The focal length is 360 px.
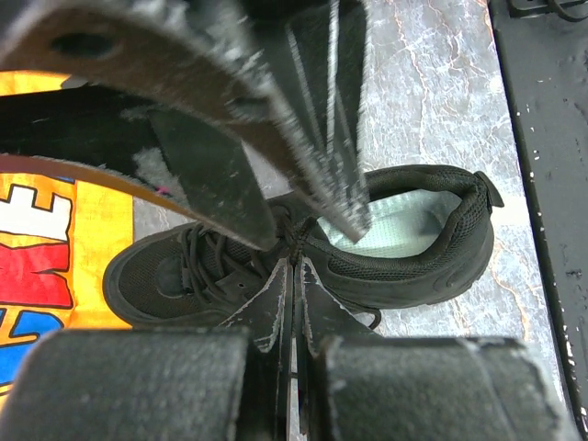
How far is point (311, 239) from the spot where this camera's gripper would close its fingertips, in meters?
0.047

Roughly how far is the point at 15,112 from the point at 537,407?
0.116 metres

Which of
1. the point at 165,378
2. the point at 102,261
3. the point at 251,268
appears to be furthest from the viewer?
the point at 102,261

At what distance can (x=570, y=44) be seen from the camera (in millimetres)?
299

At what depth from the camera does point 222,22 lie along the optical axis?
59 millimetres

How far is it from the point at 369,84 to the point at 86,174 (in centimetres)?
27.6

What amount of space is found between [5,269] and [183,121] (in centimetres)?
22.1

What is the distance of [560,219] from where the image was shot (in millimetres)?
273

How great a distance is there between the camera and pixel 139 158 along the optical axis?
0.354 feet

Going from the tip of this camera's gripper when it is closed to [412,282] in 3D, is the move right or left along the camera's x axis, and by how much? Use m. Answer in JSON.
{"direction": "right", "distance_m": 0.064}

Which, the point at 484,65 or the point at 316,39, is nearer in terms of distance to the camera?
the point at 316,39

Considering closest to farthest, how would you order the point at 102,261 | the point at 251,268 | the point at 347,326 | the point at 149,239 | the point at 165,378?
the point at 165,378, the point at 347,326, the point at 251,268, the point at 149,239, the point at 102,261

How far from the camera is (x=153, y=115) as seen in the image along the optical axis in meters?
0.111

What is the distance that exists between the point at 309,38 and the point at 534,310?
264mm

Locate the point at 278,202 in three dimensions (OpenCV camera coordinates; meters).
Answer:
(-0.012, -0.011, 0.209)

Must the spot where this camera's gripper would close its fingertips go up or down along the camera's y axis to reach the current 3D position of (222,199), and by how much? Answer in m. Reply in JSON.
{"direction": "up", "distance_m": 0.027}

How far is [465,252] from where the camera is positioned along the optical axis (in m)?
0.188

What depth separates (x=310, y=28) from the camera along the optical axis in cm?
9.7

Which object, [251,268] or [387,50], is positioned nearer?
[251,268]

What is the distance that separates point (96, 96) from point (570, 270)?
313 millimetres

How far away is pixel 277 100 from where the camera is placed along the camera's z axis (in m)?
0.075

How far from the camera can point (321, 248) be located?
0.632ft

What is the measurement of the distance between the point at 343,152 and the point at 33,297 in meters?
0.254

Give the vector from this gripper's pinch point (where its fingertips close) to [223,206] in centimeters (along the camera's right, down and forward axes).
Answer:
(-2.6, -2.4, -1.7)

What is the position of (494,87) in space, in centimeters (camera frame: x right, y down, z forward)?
(16.7, -11.5, 30.5)

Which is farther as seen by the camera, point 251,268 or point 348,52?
point 251,268

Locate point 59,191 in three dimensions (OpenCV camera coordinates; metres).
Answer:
(-0.205, -0.026, 0.304)
